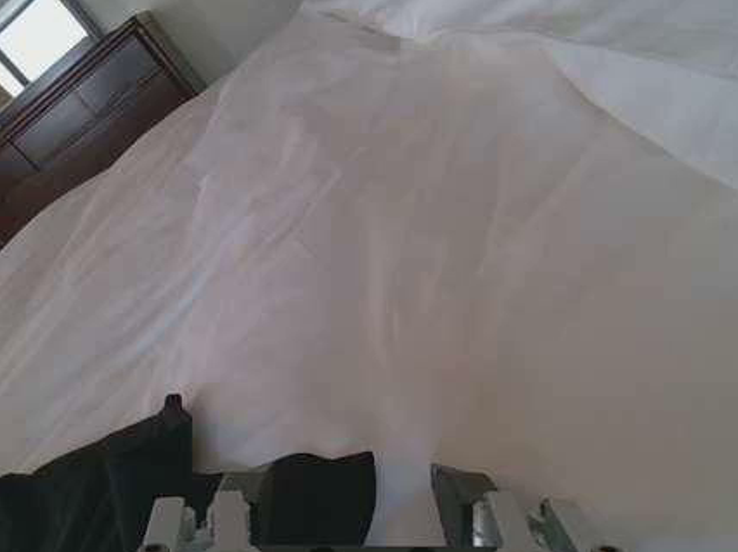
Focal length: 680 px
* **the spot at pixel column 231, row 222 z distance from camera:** 20.9 inches
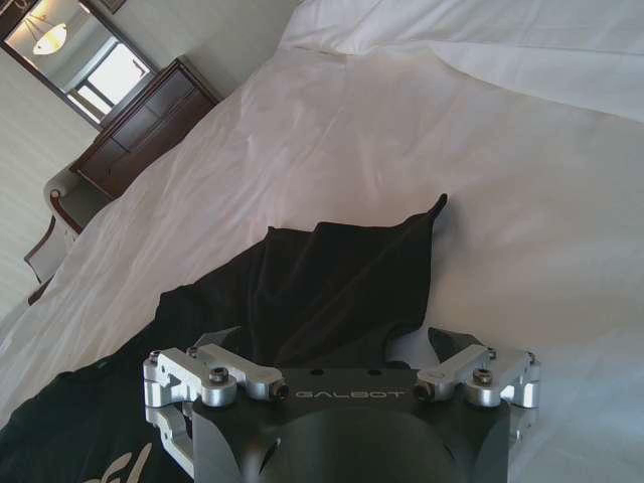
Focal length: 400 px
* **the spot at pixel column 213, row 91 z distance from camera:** 122.1 inches
